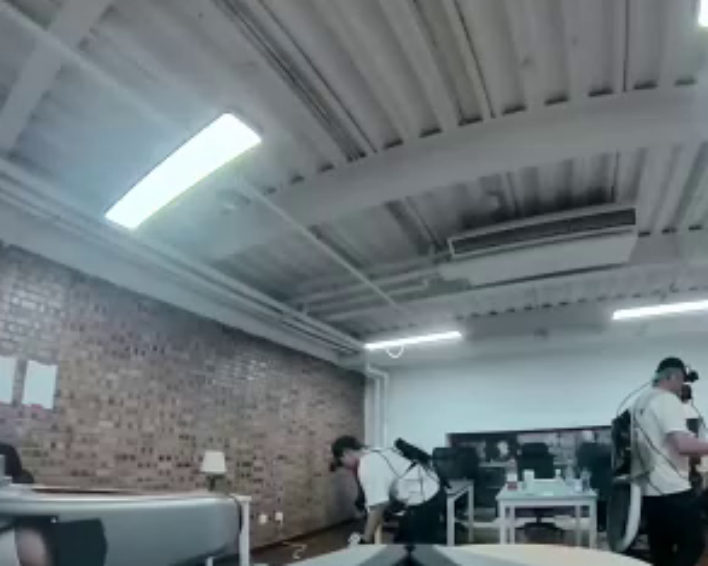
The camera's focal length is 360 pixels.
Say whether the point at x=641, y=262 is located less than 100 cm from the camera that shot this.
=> no
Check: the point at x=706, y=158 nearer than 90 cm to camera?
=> no
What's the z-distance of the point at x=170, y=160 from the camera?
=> about 163 cm
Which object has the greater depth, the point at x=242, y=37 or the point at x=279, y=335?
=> the point at x=279, y=335
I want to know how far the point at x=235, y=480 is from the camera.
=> about 325 cm
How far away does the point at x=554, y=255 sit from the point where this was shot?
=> about 264 cm
